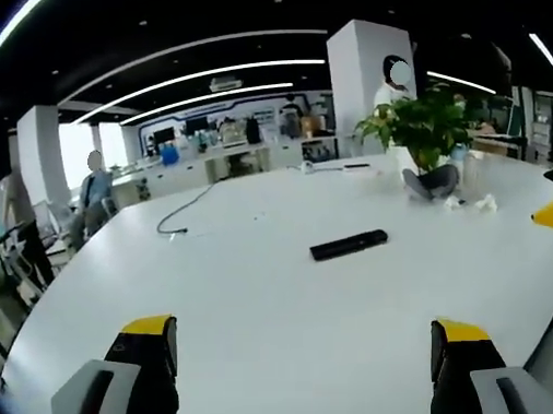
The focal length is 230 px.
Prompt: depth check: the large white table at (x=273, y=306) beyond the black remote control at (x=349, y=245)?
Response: no

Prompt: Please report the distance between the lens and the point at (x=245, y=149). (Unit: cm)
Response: ~290.2 cm

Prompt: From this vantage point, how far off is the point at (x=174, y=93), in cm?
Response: ~432.1 cm

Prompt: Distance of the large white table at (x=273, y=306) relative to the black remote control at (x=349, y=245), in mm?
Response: ~179 mm

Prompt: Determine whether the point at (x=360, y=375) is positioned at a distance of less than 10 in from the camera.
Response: yes

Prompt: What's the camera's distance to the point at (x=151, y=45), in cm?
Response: ~235.6 cm

